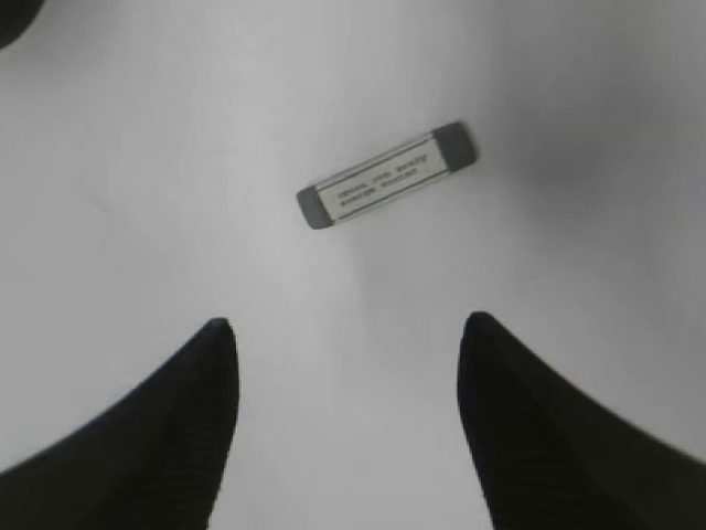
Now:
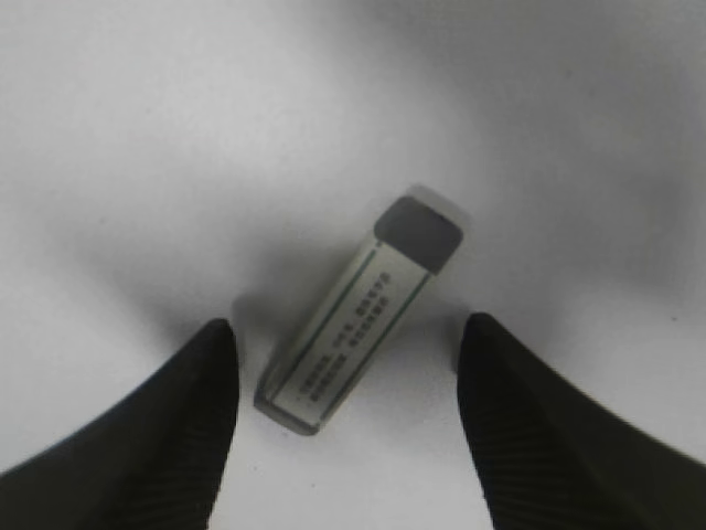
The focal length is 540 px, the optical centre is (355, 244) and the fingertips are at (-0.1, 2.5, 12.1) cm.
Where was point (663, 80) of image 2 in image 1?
[619, 133]
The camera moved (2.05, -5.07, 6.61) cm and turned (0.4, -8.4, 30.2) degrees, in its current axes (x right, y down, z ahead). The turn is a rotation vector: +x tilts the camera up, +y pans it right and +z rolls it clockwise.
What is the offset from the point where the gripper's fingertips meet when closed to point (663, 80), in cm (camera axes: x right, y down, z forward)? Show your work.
Same point in image 1: (619, 133)
Lens distortion: small
Corrected for the turn = (619, 133) rotated by (-0.4, 8.4, -30.2) degrees = (619, -19)
Parallax in y = -19 - 80 = -99 px
Pixels from centre = -19 - 244 = -263 px
Depth = (focal length × move down - pixels from centre × move ahead) / parallax = (540 × (-5.07) - (-263) × 6.61) / (-99) = (-2737.8 - (-1738.43)) / (-99) = -999.37 / (-99) = 10.1 cm
Right of the camera = (x - centre x) × depth / focal length = (663 - 355) × 10.1 / 540 = 5.8 cm
Down from the camera = (y - centre y) × depth / focal length = (80 - 244) × 10.1 / 540 = -3.1 cm
From the fingertips = (right, down, depth) - fingertips = (5.8, -3.1, 10.1) - (-0.1, 2.5, 12.1) = (5.9, -5.6, -2.0) cm
Between the fingers? no
